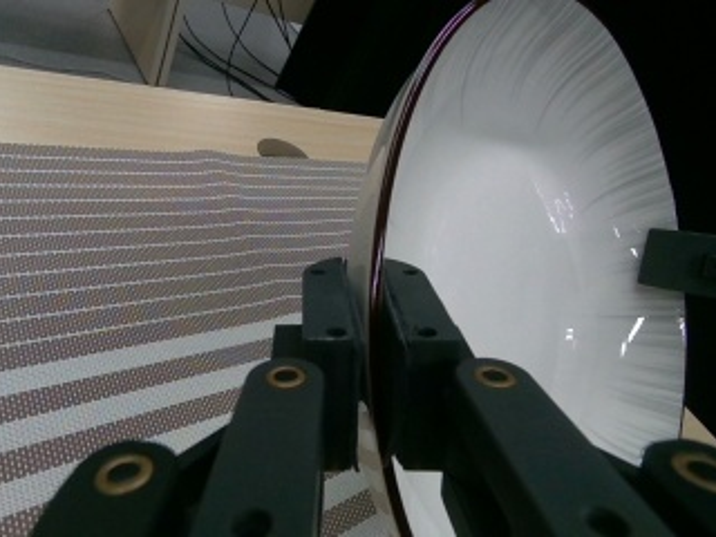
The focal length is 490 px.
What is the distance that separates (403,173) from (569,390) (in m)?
0.119

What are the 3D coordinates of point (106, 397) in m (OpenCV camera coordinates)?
(-0.109, 0.056, 0.201)

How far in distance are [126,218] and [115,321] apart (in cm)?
7.4

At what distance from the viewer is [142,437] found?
19.7 cm

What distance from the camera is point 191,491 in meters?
0.060

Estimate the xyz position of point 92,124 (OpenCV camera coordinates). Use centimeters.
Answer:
(-18.0, -9.8, 31.5)

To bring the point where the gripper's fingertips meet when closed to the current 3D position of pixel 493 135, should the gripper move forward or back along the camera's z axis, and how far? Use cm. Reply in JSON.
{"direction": "forward", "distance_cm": 6.0}

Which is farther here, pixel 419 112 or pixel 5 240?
pixel 5 240

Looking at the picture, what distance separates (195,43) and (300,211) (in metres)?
1.758

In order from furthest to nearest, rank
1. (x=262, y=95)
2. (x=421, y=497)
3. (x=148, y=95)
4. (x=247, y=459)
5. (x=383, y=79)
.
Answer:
(x=262, y=95), (x=383, y=79), (x=148, y=95), (x=421, y=497), (x=247, y=459)

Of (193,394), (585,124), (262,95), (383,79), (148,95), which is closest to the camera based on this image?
(585,124)

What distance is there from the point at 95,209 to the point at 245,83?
163.9 centimetres

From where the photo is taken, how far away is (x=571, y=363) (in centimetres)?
20.4

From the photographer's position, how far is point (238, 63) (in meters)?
1.822

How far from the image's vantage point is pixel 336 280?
10.1cm

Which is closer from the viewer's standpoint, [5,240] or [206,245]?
[5,240]

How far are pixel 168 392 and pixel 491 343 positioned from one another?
0.468 ft

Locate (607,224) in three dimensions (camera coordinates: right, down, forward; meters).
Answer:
(0.101, -0.018, 0.206)

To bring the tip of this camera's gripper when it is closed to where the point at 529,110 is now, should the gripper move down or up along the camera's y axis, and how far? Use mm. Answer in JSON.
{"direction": "up", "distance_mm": 63}

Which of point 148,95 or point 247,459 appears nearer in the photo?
point 247,459

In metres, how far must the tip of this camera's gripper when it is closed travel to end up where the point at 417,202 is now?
0.055

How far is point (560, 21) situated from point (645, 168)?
7.8 centimetres

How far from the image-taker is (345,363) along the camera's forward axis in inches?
3.07

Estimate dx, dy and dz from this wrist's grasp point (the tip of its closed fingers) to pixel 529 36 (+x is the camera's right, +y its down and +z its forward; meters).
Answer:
(0.052, -0.080, 0.042)

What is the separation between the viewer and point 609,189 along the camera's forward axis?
7.98 inches

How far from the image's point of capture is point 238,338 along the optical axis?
0.256 meters

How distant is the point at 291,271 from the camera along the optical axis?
0.313 metres
